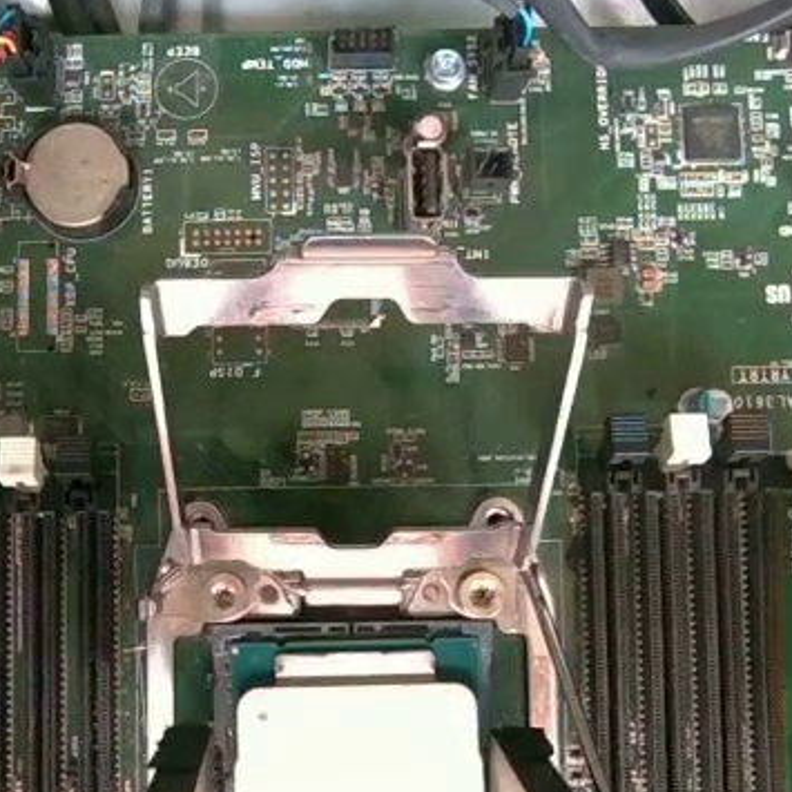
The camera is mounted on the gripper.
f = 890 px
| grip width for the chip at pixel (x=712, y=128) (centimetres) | 1.2 |
